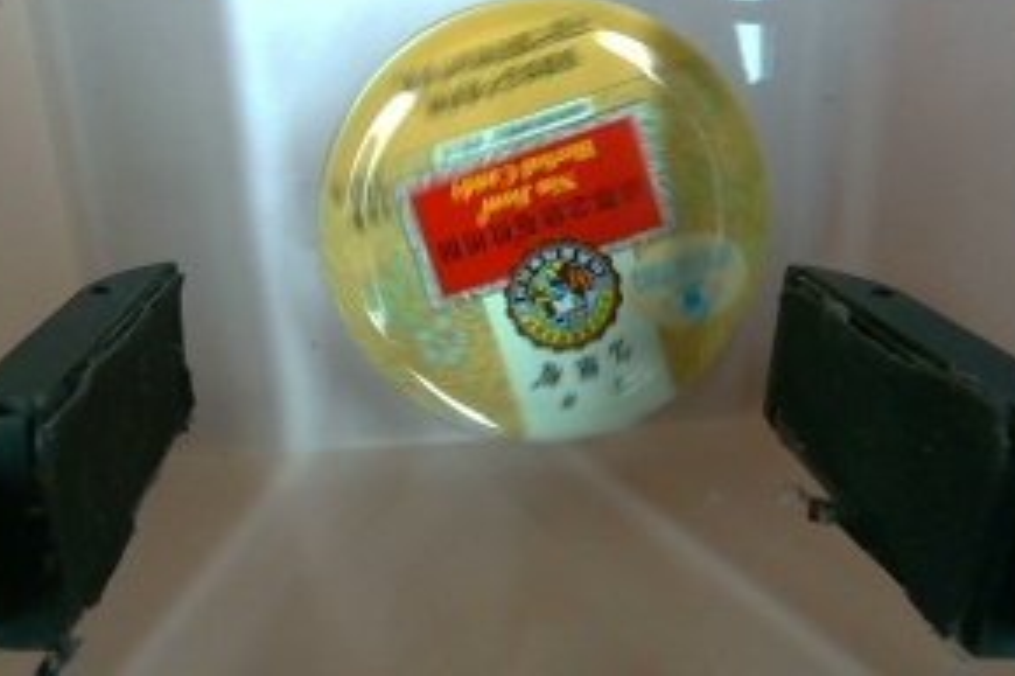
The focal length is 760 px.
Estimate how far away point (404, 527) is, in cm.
13.2
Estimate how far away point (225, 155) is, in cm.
14.1
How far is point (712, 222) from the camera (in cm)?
11.9
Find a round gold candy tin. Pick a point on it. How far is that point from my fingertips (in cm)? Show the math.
Where the fingertips would meet: pixel (468, 299), depth ≈ 11.2 cm
Round gold candy tin: pixel (547, 187), depth ≈ 11.7 cm
Ahead = object depth - fingertip depth = 11.7 - 11.2 = 0.5 cm
Right of the fingertips ≈ 1.3 cm
Down from the fingertips ≈ -1.7 cm
Straight-line distance = √(ahead² + right² + down²) = √(0.5² + 1.3² + (-1.7)²) = 2.2 cm
